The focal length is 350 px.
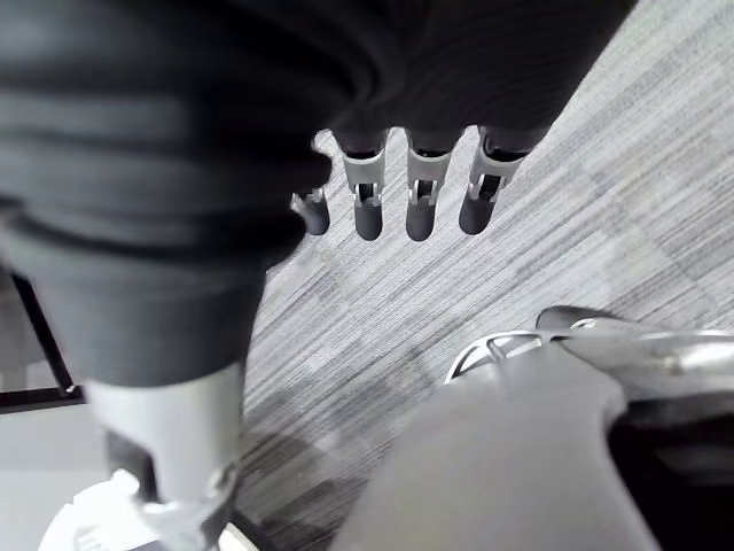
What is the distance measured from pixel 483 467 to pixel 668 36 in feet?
2.413

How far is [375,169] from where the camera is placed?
0.163m

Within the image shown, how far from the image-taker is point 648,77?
0.517m

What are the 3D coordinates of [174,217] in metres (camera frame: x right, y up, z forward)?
(-0.026, 0.010, 0.050)

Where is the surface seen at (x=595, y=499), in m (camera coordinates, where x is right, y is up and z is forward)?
(0.058, -0.052, 0.084)

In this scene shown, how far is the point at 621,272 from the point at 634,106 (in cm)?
25.7

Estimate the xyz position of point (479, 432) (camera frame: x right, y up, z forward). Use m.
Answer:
(0.043, -0.051, 0.123)

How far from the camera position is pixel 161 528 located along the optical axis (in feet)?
0.252

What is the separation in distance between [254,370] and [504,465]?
74.2 cm

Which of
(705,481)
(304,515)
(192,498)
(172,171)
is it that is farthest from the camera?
(304,515)

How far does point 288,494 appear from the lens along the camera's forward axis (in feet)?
2.329

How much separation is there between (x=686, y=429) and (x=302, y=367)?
2.157 feet

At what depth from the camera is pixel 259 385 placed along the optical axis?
30.30 inches

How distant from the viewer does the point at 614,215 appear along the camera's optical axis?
523 mm

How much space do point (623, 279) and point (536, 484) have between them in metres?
0.544

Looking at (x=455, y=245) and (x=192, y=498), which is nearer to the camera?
(x=192, y=498)

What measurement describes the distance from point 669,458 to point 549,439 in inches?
2.16

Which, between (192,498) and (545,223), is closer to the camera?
(192,498)

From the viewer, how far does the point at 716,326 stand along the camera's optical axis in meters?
0.458

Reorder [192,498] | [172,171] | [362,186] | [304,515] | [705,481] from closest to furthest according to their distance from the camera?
[172,171] → [192,498] → [705,481] → [362,186] → [304,515]

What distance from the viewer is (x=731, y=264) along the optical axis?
0.458 metres

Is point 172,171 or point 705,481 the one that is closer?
point 172,171

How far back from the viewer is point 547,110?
0.088m
